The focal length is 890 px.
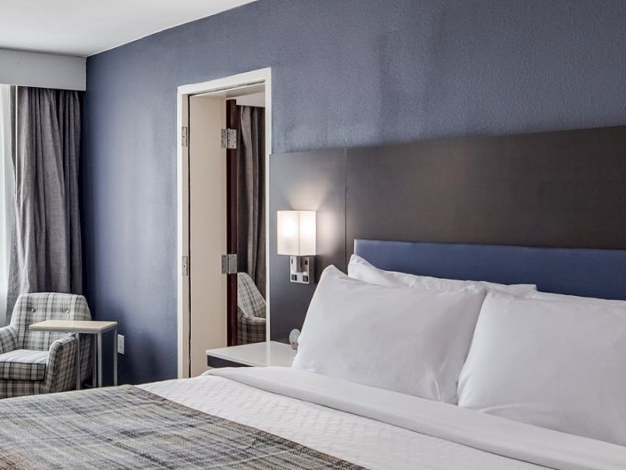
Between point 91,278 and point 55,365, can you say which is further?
point 91,278

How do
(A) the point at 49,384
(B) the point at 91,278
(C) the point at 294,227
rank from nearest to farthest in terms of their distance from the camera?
(C) the point at 294,227
(A) the point at 49,384
(B) the point at 91,278

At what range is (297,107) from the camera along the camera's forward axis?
15.0 feet

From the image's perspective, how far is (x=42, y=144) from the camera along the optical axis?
6.22 meters

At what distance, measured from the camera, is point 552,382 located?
278 cm

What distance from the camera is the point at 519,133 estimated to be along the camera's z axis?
3562mm

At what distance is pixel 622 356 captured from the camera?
8.72 ft

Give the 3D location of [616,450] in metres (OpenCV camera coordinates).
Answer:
(0.80, 0.59, 2.53)

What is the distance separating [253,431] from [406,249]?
1.47 m

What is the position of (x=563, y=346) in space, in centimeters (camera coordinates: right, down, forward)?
(73, 34, 280)

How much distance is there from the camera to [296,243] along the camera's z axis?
4.38 meters

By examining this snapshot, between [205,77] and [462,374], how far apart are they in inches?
108

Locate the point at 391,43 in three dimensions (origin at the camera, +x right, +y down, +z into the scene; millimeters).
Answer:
(314, -821, 4094)

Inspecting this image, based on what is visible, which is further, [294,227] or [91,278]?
[91,278]

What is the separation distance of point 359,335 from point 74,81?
3776mm

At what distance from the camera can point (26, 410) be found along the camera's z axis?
2.78 metres

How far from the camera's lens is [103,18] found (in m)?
5.09

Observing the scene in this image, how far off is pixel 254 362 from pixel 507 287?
127 centimetres

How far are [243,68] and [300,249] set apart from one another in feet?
3.80

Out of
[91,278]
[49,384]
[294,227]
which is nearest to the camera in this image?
[294,227]

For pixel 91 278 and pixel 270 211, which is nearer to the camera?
pixel 270 211

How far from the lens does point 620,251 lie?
318 cm

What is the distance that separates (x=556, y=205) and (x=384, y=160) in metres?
0.89
